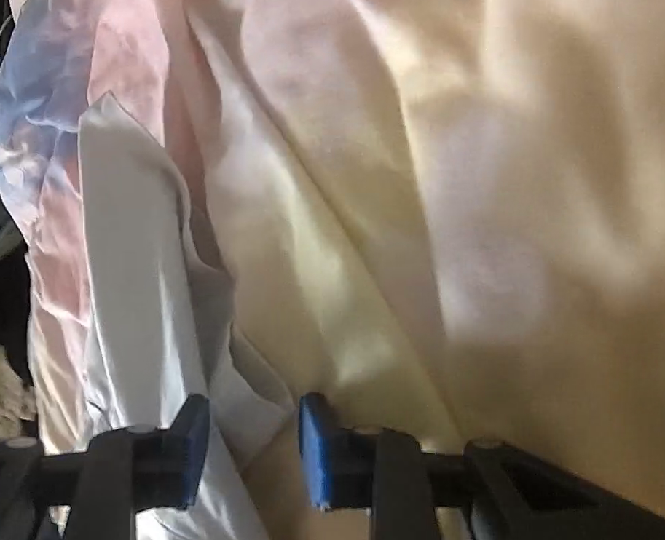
Looking through the camera, pixel 266,357 is about 159 mm away.
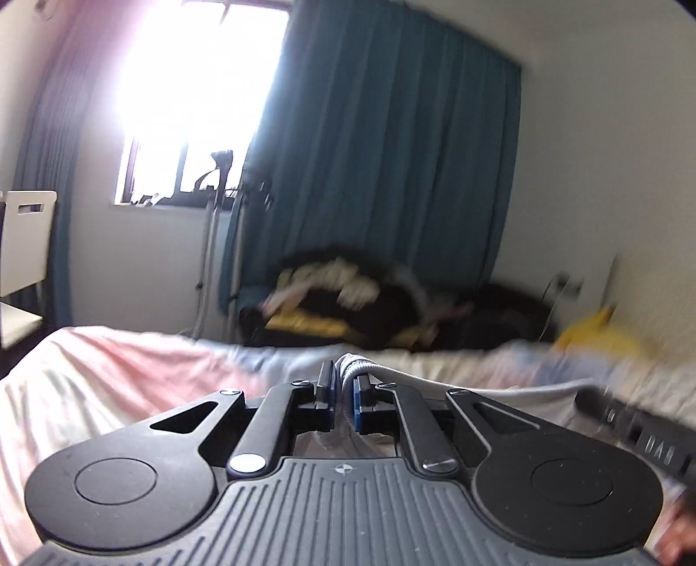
Looking through the camera, pixel 570,198 is about 1497 mm away.
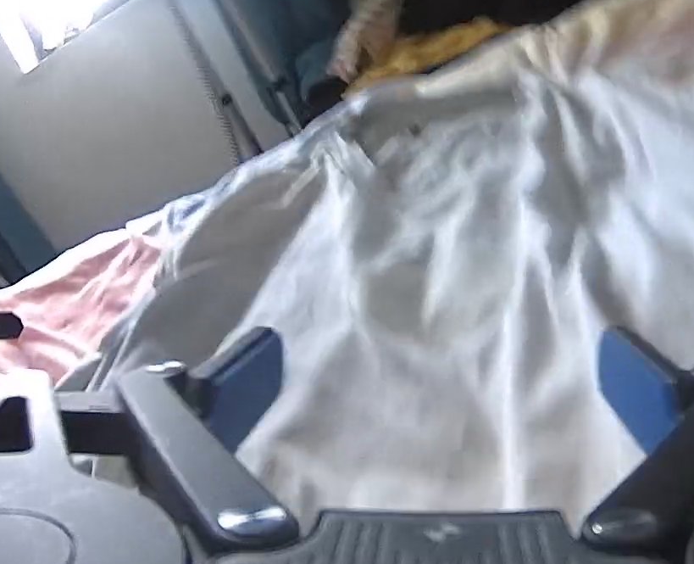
Looking through the camera, pixel 200,106 is about 1679 mm away.
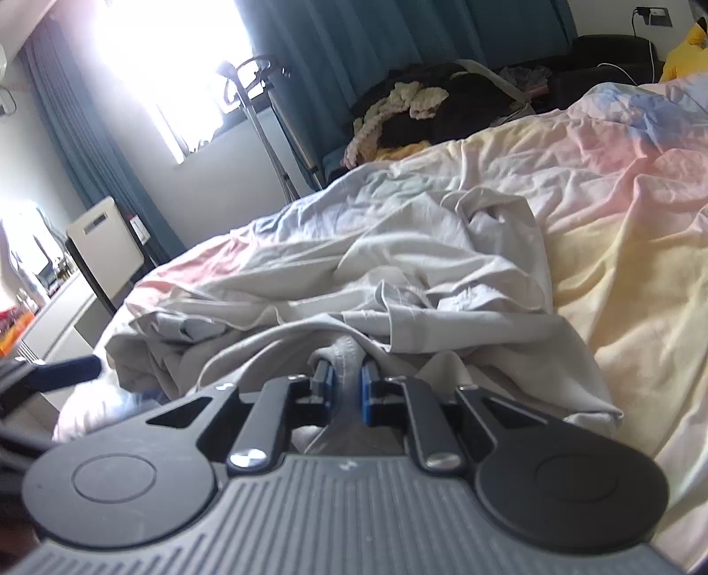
Looking through the camera, pixel 510,283 is about 185 mm away.
